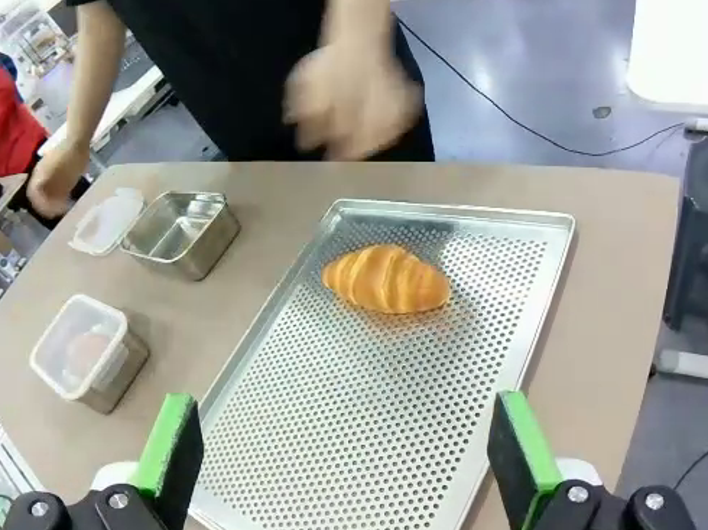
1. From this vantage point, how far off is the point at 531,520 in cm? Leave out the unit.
9.9
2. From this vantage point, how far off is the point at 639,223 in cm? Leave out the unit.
45.4
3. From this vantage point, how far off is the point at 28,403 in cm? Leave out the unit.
69.5
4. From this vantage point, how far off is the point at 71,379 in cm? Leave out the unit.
67.1
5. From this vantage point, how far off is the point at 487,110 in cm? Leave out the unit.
215.9
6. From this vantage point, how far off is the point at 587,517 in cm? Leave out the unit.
8.5
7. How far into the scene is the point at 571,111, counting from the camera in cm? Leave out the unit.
192.5
